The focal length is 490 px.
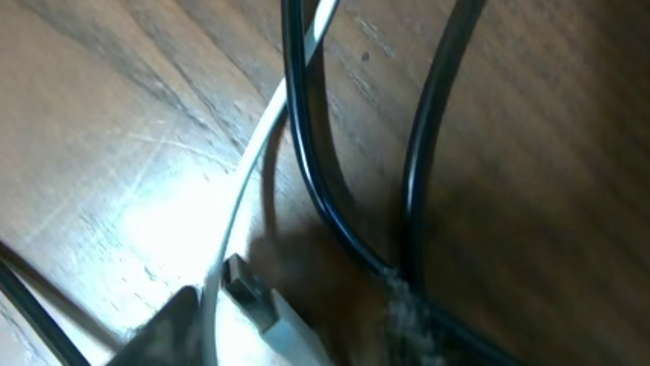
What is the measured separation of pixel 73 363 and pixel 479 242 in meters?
0.098

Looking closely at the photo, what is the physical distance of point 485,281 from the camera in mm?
104

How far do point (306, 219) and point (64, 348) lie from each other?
6.8 centimetres

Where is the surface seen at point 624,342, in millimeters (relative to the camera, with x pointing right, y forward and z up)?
(58, 102, -31)

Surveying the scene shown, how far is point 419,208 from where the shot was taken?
10.1 cm

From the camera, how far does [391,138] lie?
101mm

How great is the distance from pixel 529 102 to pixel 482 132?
0.010 metres

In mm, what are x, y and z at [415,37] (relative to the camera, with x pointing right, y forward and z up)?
(18, 97, 29)

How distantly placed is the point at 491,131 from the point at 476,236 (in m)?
0.021

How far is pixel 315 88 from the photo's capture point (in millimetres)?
101

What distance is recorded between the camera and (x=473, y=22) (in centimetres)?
9.5

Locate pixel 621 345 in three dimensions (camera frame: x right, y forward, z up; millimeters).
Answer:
(58, 103, -32)

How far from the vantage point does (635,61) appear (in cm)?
9.4

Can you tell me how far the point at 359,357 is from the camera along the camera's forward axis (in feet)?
0.360

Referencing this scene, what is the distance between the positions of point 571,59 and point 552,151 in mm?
17

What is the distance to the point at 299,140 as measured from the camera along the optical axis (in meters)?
0.101

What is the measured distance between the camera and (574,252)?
3.96 inches
